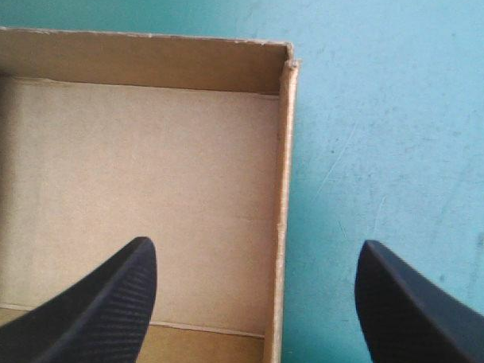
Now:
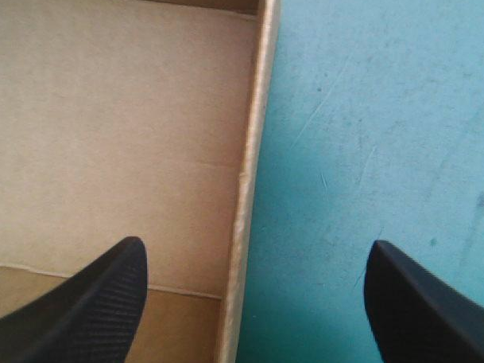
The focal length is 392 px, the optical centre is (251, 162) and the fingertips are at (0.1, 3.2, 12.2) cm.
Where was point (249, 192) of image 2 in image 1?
[284, 238]
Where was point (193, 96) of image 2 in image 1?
[228, 163]
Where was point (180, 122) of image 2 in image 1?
[218, 185]
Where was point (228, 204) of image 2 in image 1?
[263, 252]
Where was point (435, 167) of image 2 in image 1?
[437, 212]
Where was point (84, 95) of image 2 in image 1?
[139, 167]
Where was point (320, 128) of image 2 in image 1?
[336, 184]
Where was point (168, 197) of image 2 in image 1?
[211, 248]
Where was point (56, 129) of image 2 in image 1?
[117, 196]
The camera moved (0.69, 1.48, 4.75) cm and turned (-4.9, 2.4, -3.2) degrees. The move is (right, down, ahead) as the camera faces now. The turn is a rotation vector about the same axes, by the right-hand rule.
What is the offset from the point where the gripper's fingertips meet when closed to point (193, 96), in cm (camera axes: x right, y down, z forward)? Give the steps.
In image 1: (228, 163)
Lens distortion: small
Corrected for the turn = (228, 163) rotated by (4.9, -2.4, 3.2) degrees = (212, 128)
Parallax in y = 128 - 96 = 32 px
Pixels from centre = 128 - 162 = -34 px
Depth = (focal length * move down - pixels from centre * move ahead) / parallax = (392 * 1.48 - (-34) * 4.75) / 32 = (580.16 - (-161.5)) / 32 = 741.66 / 32 = 23.2 cm
Right of the camera = (x - centre x) * depth / focal length = (193 - 251) * 23.2 / 392 = -3.4 cm
Down from the camera = (y - centre y) * depth / focal length = (96 - 162) * 23.2 / 392 = -3.9 cm
From the fingertips = (right, down, depth) - fingertips = (-3.4, -3.9, 23.2) - (0.1, 3.2, 12.2) = (-3.5, -7.1, 11.0) cm
Between the fingers? no
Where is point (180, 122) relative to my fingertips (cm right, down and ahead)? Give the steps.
In image 1: (218, 185)
Lens distortion: small
Corrected for the turn = (218, 185) rotated by (4.9, -2.4, 3.2) degrees = (201, 149)
Parallax in y = 149 - 122 = 27 px
Pixels from centre = 149 - 162 = -13 px
Depth = (focal length * move down - pixels from centre * move ahead) / parallax = (392 * 1.48 - (-13) * 4.75) / 27 = (580.16 - (-61.75)) / 27 = 641.91 / 27 = 23.8 cm
Right of the camera = (x - centre x) * depth / focal length = (180 - 251) * 23.8 / 392 = -4.3 cm
Down from the camera = (y - centre y) * depth / focal length = (122 - 162) * 23.8 / 392 = -2.4 cm
From the fingertips = (right, down, depth) - fingertips = (-4.3, -2.4, 23.8) - (0.1, 3.2, 12.2) = (-4.4, -5.6, 11.6) cm
Between the fingers? no
